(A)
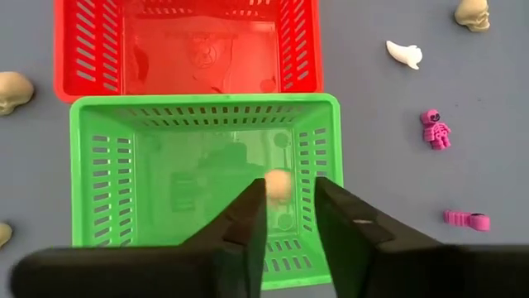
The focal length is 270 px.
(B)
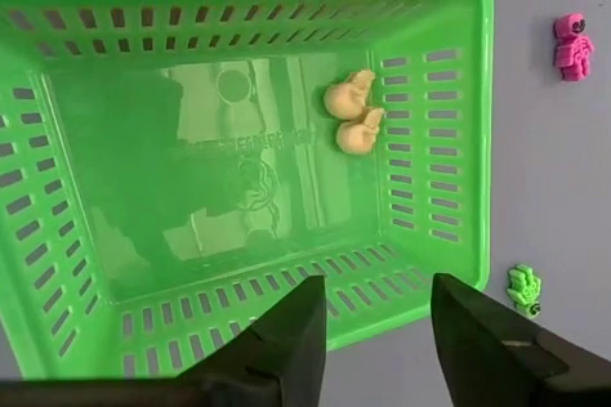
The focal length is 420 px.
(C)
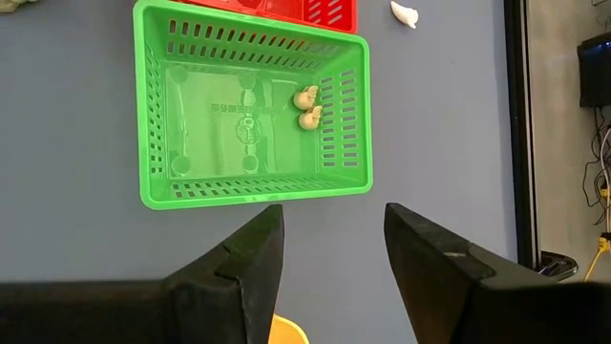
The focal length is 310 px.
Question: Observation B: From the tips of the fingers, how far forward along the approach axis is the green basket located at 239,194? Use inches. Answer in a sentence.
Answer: In the gripper's forward direction, the gap from the tips to the green basket located at 239,194 measures 2.8 inches.

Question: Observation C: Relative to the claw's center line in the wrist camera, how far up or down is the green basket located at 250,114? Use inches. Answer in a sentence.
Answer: Relative to where the jaws point in the wrist view, the green basket located at 250,114 is 0.5 inches up.

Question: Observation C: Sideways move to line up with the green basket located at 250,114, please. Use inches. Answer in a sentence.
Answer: The left/right gap between the gripper fingers and the green basket located at 250,114 measures 2.0 inches to the left.

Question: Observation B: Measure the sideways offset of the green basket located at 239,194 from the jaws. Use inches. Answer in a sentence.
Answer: The side offset from the fingertips to the green basket located at 239,194 works out to 2.0 inches to the left.

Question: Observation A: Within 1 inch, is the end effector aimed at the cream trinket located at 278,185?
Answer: no

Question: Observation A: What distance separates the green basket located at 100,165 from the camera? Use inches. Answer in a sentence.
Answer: Seen from the camera, the green basket located at 100,165 lies at a depth of 6.2 inches.

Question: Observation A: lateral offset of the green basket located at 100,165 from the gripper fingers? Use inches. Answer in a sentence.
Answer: To line the gripper up with the green basket located at 100,165, it needs to move 4.2 inches to the left.

